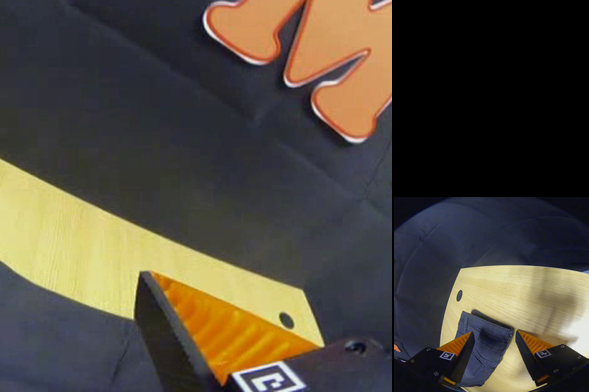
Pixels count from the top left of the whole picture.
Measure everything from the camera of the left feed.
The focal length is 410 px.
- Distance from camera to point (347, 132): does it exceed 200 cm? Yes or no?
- No
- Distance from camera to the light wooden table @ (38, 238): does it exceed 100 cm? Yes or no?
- No
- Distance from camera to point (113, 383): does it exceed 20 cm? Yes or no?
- Yes
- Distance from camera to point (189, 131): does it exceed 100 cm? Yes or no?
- No
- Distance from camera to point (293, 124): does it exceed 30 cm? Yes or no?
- Yes
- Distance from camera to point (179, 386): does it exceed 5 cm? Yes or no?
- Yes
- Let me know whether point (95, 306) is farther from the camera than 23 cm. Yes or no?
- Yes
